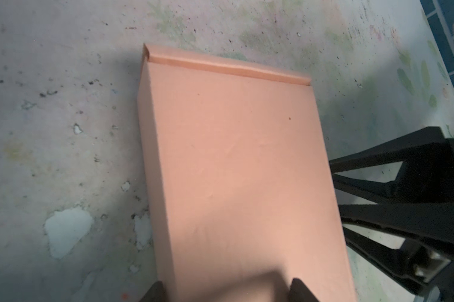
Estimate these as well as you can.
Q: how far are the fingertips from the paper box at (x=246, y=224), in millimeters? The gap is 30 mm.
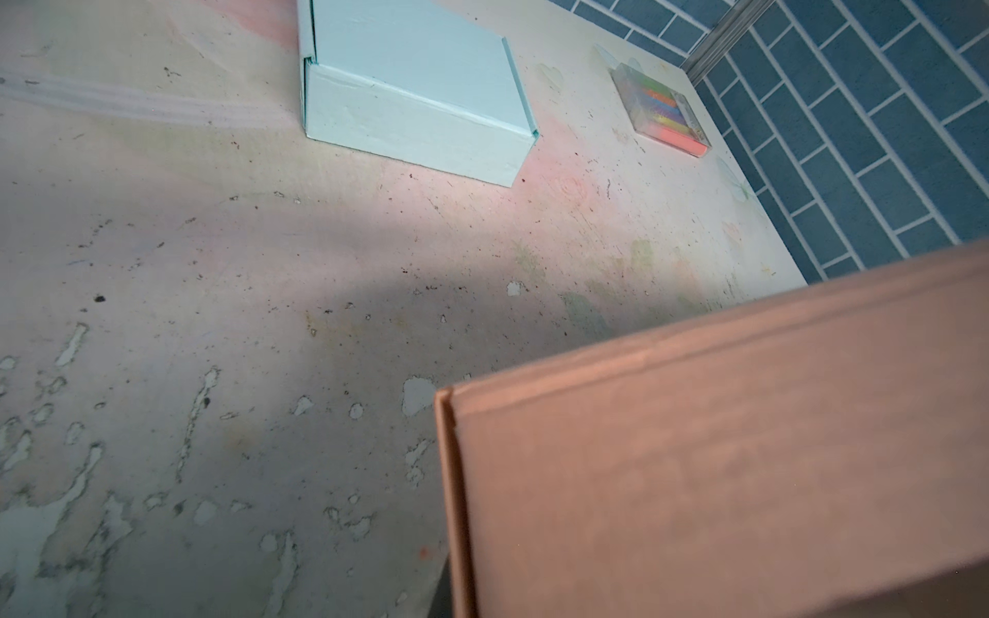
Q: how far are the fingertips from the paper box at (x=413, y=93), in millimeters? The gap is 222 mm.
